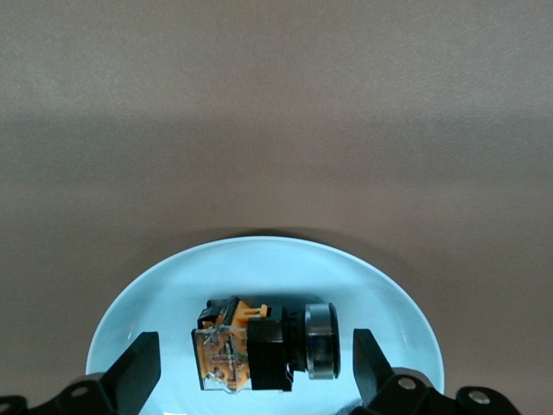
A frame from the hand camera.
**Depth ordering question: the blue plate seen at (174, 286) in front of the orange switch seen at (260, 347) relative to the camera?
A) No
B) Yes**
A

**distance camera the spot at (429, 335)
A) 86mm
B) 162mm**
B

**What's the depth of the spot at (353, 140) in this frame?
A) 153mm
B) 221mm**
A

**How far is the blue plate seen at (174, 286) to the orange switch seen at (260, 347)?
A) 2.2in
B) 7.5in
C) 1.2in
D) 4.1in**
A

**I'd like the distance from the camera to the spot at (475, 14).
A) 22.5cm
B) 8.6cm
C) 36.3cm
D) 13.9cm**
D

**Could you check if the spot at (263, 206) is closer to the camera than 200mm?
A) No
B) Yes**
B

